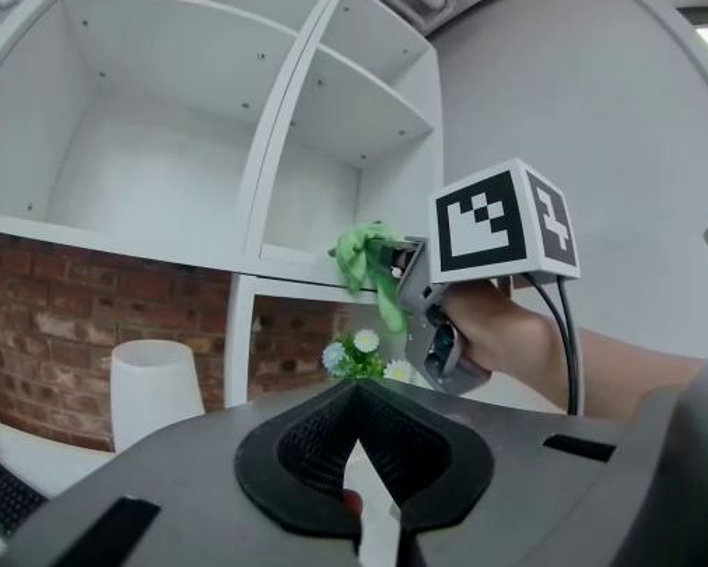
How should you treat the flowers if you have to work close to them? Move slowly and avoid bumping or squeezing them, since the petals and stems could easily be bent or crushed.
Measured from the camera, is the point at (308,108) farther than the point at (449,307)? yes
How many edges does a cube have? A cube has twelve edges.
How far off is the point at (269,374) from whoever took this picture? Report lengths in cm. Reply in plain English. The camera sees the point at (269,374) at a depth of 48.2 cm.
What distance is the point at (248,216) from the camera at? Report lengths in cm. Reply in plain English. From the lens, the point at (248,216) is about 18.0 cm away.
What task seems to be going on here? Wiping the shelf with a cloth
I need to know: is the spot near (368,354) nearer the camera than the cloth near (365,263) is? no
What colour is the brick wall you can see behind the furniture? The brick wall is reddish-brown.
